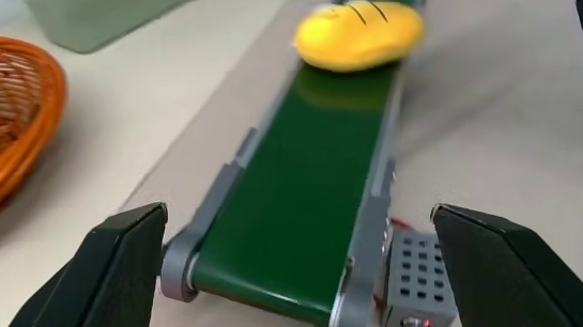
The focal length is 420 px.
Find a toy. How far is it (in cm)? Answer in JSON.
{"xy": [359, 34], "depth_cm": 32.7}
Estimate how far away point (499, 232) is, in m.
0.077
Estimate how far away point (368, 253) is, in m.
0.220
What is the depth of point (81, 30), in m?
0.490
